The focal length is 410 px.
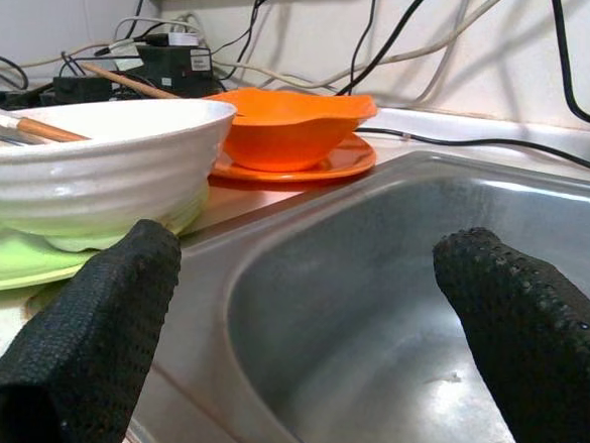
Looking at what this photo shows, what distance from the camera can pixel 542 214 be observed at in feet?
1.254

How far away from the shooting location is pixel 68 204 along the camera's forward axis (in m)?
0.172

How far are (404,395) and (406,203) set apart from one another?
0.180 m

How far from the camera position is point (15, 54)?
2.195 feet

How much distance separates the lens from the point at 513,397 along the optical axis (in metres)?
0.076

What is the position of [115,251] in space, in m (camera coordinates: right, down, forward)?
(-0.036, 0.006, 0.080)

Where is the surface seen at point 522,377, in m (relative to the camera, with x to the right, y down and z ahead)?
(0.041, 0.028, 0.073)

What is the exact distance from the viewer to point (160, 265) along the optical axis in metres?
0.086

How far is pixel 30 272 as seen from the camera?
0.174m

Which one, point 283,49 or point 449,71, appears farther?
point 283,49

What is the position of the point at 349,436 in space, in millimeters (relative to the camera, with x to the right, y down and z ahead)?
(43, 172, 328)

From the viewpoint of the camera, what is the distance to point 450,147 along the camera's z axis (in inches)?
19.65

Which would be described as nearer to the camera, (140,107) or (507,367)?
(507,367)

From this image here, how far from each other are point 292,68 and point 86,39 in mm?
411

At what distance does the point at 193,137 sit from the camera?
18.4cm

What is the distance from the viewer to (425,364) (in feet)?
1.354

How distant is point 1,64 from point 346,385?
739 millimetres

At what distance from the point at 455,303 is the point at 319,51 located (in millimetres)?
580

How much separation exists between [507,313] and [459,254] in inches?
0.73

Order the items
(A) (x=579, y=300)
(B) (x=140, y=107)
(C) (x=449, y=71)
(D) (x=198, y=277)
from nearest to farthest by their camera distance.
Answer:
(A) (x=579, y=300)
(D) (x=198, y=277)
(B) (x=140, y=107)
(C) (x=449, y=71)

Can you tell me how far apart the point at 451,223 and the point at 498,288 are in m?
0.350

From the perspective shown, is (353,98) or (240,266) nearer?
(240,266)

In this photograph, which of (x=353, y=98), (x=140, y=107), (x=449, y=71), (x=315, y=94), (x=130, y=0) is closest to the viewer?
(x=140, y=107)
